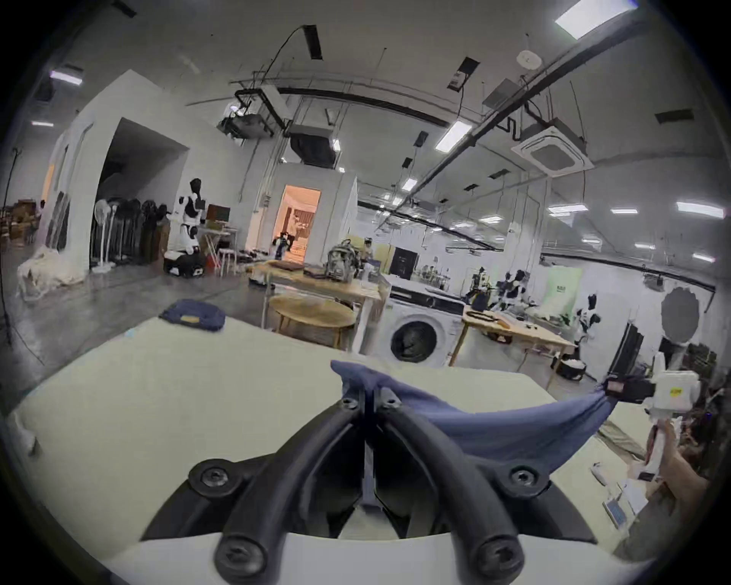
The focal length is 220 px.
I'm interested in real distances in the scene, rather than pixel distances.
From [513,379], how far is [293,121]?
6.723 m

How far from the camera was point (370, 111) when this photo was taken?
5007mm

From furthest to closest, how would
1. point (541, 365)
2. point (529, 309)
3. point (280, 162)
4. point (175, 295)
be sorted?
point (280, 162), point (529, 309), point (541, 365), point (175, 295)

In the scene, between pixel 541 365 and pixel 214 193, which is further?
pixel 214 193

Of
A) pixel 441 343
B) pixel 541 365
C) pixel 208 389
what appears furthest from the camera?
pixel 541 365

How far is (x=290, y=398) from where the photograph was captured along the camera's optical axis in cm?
56.4

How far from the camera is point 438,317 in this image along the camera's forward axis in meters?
1.486

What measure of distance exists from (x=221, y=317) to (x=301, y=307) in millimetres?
965

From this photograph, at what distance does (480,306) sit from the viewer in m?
2.065

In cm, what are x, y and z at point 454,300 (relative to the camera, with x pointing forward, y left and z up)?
(150.7, -65.1, -5.2)

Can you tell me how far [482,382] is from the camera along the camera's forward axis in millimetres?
928

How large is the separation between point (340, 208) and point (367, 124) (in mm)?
3137

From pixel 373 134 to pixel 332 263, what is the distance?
273.33 inches

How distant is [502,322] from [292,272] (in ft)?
5.837

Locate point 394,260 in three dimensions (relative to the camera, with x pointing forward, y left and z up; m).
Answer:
(8.036, -1.077, 1.220)

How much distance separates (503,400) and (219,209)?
5.884 m

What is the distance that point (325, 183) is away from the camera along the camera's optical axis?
5774 millimetres

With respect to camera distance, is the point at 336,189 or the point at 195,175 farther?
the point at 336,189

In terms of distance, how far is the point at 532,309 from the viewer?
3866 millimetres

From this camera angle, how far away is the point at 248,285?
343.9 cm

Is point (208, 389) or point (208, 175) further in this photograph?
point (208, 175)

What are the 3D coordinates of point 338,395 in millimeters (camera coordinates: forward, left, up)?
(648, 88, -332)

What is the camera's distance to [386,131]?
232.95 inches
